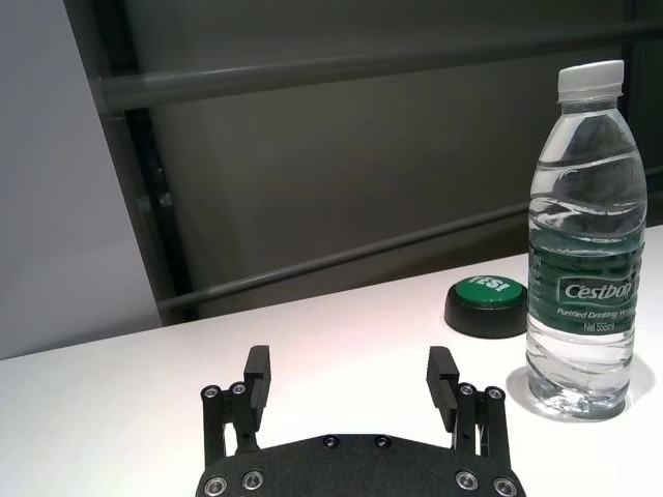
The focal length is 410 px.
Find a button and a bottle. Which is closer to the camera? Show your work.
Button: pixel (487, 304), depth ~ 38.1 cm
Bottle: pixel (585, 250), depth ~ 24.5 cm
Compare the depths: 24.5 < 38.1
Closer to the camera: bottle
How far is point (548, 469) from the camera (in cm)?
24.9
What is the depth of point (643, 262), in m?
0.503
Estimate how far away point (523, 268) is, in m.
0.540
